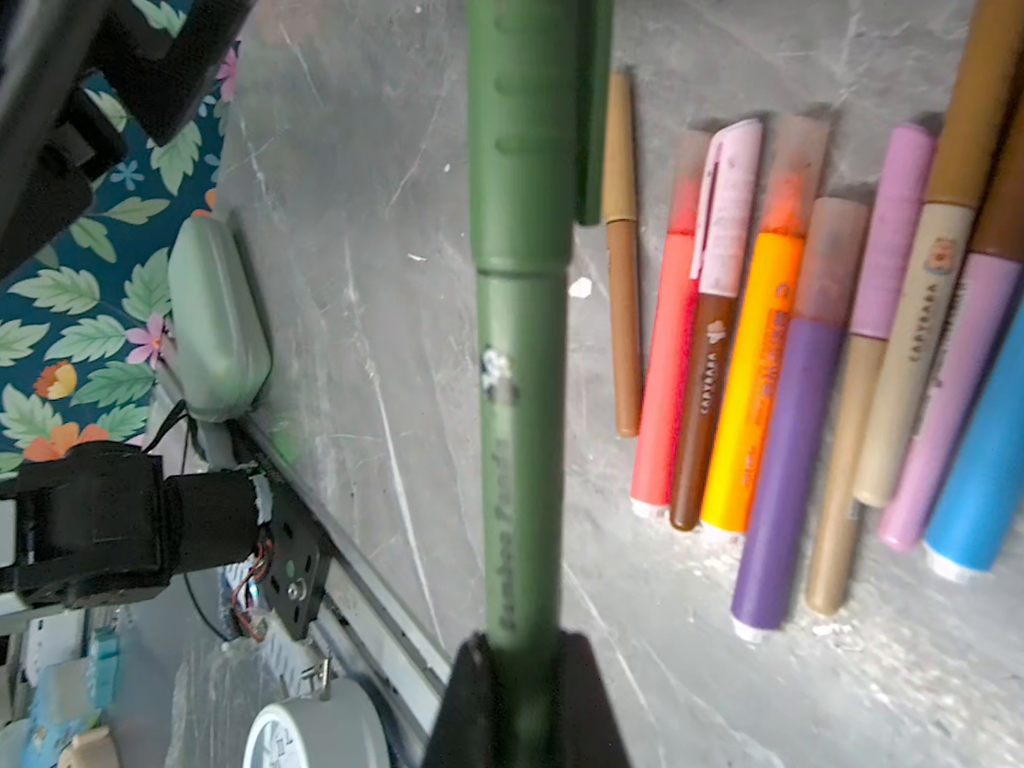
<question>longest dimension the pale green case at column 217, row 318
Give it in inches.</question>
<answer>6.7 inches</answer>
<question>The cap at column 526, row 71 is how far from the camera? Give it in inches.</question>
<answer>2.7 inches</answer>
